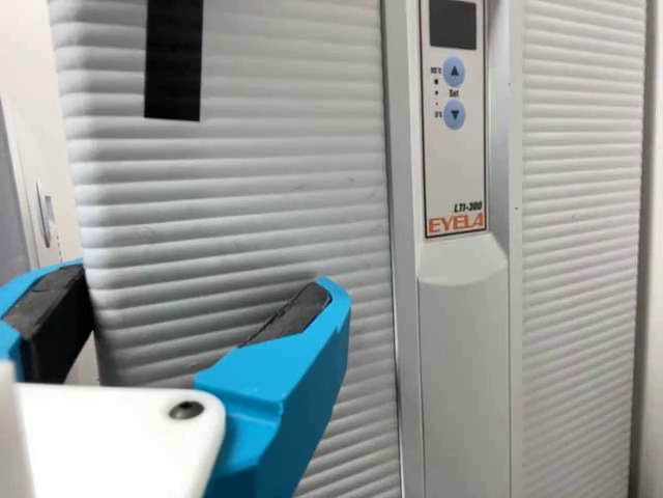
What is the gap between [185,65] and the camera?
0.392 ft

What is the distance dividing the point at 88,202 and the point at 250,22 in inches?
2.48

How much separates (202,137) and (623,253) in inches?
6.96

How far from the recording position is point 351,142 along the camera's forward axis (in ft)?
0.478

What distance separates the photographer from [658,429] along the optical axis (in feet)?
0.703

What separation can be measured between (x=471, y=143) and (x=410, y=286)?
55 millimetres

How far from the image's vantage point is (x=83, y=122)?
0.368 feet

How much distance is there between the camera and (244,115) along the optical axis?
0.129m

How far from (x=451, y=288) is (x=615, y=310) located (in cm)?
8.6

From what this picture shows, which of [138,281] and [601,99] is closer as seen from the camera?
[138,281]

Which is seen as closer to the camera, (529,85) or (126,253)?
(126,253)

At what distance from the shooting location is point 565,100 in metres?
0.175

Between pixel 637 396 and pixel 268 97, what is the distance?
0.213 meters

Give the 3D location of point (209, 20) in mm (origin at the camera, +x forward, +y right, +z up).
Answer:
(121, -31, 58)

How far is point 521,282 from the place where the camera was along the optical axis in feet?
0.587

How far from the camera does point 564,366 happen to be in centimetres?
19.5

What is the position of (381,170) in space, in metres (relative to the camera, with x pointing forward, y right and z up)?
(0.152, 0.016, 0.025)

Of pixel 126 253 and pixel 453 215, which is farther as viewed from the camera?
pixel 453 215

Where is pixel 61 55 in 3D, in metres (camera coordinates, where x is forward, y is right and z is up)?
(0.111, -0.064, 0.046)

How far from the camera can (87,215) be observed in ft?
0.380

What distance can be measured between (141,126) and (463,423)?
152 millimetres
